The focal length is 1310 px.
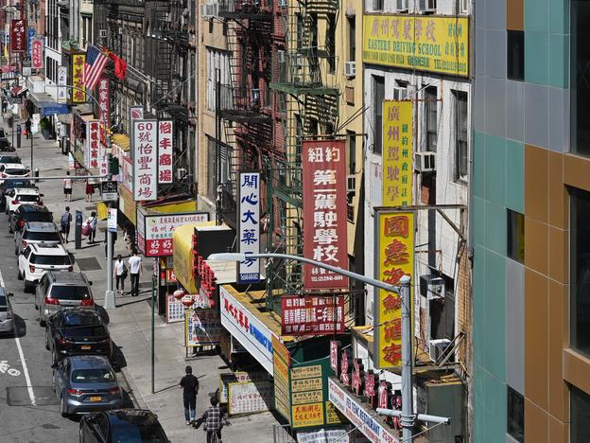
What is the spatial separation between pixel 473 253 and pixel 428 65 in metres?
4.48

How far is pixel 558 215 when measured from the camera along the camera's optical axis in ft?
78.3

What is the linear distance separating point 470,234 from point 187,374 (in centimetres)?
1312

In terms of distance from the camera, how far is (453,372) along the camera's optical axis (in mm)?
28362

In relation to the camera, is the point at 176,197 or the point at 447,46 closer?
the point at 447,46

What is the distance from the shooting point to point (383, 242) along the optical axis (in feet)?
88.7

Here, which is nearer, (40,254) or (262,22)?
(262,22)

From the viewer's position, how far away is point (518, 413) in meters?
25.9

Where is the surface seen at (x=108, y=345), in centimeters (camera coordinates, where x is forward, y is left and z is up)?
(4371, 623, -412)

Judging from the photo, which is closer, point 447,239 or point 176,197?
point 447,239

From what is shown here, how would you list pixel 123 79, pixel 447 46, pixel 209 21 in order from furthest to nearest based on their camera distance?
pixel 123 79 → pixel 209 21 → pixel 447 46

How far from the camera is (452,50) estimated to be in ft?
91.3

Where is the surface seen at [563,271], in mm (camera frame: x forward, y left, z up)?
(23675, -4841, -896)

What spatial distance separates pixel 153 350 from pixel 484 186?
1720 centimetres

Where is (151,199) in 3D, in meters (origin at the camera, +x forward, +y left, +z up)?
(53.65, 5.86, 0.91)

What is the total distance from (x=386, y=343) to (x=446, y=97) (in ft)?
18.1

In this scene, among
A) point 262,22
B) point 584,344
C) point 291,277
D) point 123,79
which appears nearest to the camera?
point 584,344

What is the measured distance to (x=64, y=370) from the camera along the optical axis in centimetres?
3893

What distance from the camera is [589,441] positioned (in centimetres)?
2321

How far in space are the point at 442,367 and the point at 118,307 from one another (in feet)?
90.5

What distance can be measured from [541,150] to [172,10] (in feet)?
132

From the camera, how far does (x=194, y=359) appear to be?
4519 cm

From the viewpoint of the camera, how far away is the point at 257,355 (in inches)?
1416
